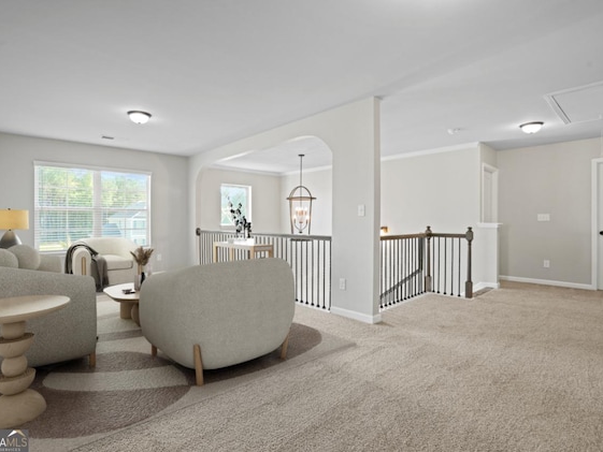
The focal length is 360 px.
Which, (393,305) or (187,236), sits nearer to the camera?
(393,305)

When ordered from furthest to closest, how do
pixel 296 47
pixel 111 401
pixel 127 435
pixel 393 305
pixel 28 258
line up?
pixel 393 305, pixel 28 258, pixel 296 47, pixel 111 401, pixel 127 435

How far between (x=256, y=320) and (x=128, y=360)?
1.07 meters

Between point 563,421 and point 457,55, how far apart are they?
2.53 m

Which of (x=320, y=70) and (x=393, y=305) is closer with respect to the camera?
(x=320, y=70)

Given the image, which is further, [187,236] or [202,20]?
[187,236]

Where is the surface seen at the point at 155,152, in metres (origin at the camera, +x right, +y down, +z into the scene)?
(-2.77, -1.39, 6.77)

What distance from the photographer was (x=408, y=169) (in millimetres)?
6693

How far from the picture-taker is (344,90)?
350cm

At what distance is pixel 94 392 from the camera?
2.16 meters

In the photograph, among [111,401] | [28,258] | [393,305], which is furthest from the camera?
[393,305]

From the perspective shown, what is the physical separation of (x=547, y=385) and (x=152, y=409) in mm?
2428

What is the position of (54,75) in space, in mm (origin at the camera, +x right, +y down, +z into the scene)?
(-2180, -1327, 3156)

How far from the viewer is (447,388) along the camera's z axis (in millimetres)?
2234

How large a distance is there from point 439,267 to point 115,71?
5055 millimetres

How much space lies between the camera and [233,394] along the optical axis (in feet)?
7.06

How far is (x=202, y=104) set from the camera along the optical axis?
3.99 m

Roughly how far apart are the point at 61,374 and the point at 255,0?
270 centimetres

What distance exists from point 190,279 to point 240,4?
5.51 feet

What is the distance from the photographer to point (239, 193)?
8830mm

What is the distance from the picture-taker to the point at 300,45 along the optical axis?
2.61 metres

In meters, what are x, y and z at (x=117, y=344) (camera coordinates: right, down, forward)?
(-1.56, 1.00, 3.02)

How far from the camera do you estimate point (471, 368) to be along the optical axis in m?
2.54
